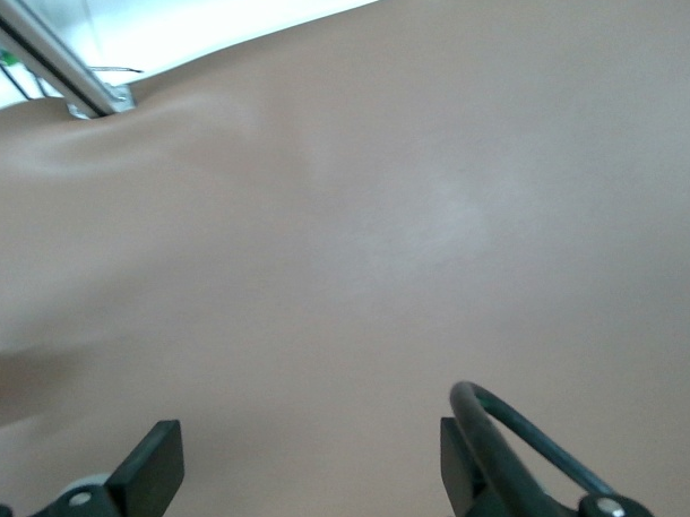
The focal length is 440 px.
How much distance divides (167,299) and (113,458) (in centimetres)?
21.0

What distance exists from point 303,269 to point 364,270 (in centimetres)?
8.1

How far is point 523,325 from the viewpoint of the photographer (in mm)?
588

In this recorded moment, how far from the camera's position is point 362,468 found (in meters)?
0.56

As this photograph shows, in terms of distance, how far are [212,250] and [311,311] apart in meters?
0.15

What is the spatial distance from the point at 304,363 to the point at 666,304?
0.50m

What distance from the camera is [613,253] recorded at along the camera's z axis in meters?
0.61

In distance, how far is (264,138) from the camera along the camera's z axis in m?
0.60

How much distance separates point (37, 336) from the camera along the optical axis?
552mm

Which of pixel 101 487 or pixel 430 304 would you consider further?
pixel 430 304

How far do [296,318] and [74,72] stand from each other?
15.05 inches

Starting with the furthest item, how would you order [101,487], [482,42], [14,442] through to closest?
[482,42] → [14,442] → [101,487]

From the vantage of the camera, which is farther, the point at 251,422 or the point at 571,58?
the point at 571,58

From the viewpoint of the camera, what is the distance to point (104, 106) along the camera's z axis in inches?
21.97

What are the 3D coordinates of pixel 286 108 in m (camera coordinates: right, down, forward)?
(-0.081, -0.207, 0.604)

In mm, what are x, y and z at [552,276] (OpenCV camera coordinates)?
(283, 25, 598)

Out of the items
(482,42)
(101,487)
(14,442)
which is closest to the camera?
(101,487)

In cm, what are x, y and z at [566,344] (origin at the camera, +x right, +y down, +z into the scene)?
(29.8, 11.6, 58.8)

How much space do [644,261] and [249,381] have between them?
563 mm

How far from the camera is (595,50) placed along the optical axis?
0.64 m

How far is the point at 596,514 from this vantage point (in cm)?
9.3

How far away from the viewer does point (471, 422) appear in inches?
5.00

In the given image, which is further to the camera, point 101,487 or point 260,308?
point 260,308
